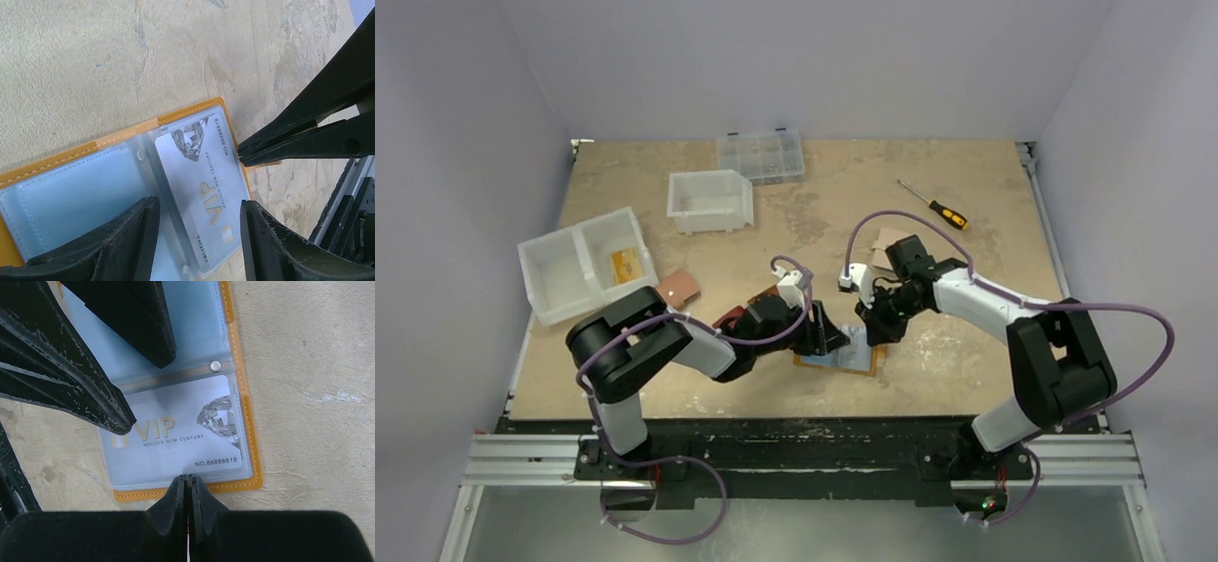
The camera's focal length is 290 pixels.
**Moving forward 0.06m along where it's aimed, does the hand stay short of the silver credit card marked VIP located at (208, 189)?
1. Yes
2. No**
2. No

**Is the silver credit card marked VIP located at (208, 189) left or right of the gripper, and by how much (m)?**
Right 0.004m

